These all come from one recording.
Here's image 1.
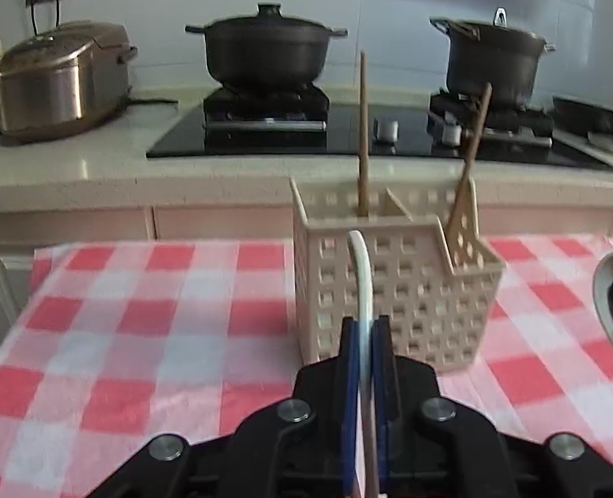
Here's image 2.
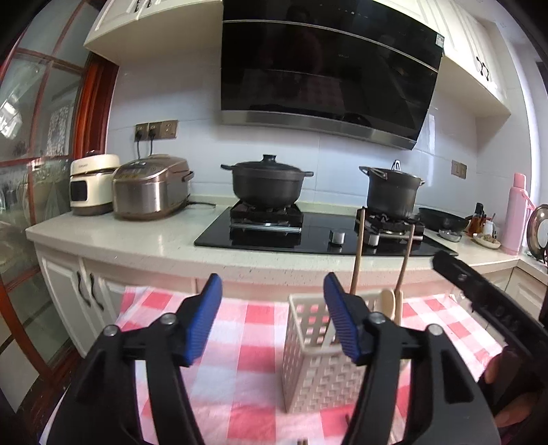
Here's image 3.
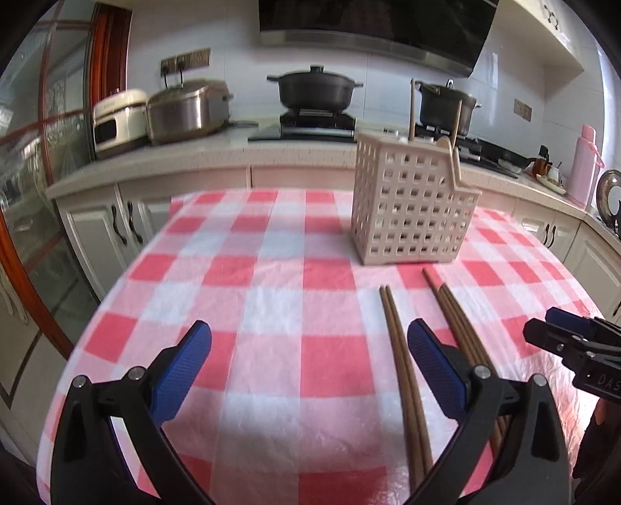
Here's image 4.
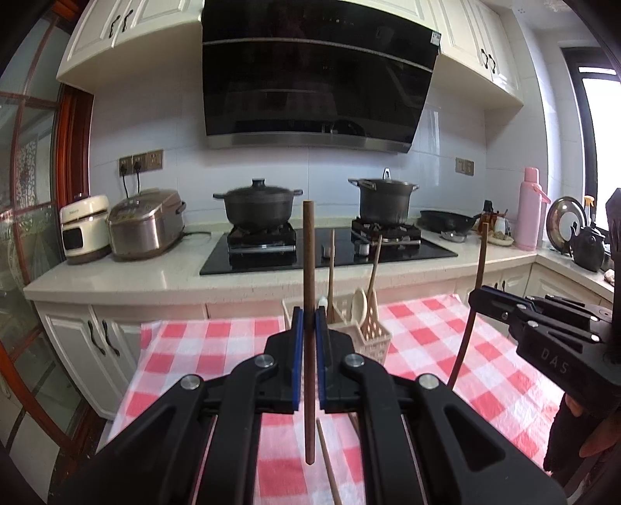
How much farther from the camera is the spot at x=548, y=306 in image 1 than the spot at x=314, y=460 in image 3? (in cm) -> 29.1 cm
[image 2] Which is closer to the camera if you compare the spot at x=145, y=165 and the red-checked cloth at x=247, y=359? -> The red-checked cloth at x=247, y=359
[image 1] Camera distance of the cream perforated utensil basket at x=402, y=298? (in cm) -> 27.2 cm
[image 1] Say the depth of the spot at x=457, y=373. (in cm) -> 32.3 cm
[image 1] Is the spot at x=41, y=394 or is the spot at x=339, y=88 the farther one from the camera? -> The spot at x=339, y=88
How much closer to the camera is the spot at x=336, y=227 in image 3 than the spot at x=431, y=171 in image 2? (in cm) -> 58.2 cm
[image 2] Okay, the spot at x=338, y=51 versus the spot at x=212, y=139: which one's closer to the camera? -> The spot at x=338, y=51
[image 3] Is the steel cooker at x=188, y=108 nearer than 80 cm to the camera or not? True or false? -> True
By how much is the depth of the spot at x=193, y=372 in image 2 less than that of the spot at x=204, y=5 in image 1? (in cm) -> 64.0 cm
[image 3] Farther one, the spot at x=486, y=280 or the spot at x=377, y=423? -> The spot at x=486, y=280
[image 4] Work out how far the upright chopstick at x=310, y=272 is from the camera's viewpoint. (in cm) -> 12.5 cm
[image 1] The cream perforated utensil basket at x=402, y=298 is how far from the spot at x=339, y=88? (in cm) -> 85.2 cm
